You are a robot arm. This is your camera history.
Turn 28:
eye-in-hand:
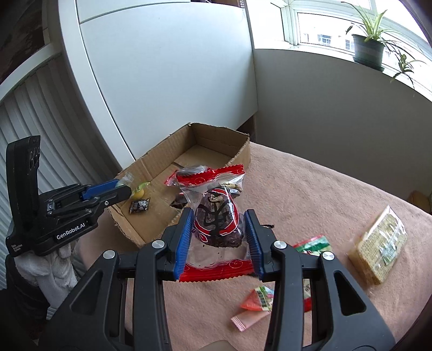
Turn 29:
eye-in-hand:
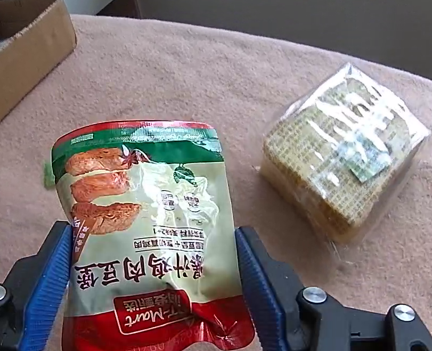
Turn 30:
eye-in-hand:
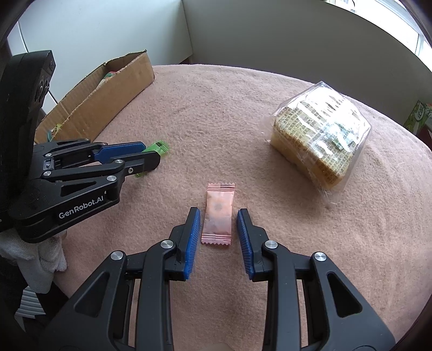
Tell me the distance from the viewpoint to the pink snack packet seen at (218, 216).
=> Approximately 12.2 centimeters
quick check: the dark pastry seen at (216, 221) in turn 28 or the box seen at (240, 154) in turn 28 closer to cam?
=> The dark pastry
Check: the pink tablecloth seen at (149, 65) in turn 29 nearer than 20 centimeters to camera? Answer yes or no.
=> No
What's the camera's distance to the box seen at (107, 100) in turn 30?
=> Approximately 19.0 centimeters
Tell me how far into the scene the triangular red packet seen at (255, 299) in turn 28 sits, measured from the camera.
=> Approximately 14.2 centimeters
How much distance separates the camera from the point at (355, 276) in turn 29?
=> Approximately 17.6 centimeters
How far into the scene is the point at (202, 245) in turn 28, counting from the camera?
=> Approximately 10.3 centimeters
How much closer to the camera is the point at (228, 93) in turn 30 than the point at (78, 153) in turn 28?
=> 12.4 centimeters
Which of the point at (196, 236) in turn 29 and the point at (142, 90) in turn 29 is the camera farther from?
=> The point at (142, 90) in turn 29
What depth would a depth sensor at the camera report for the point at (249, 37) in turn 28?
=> Approximately 51.8 centimeters
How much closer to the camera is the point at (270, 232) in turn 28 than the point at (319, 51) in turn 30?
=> 31.9 centimeters
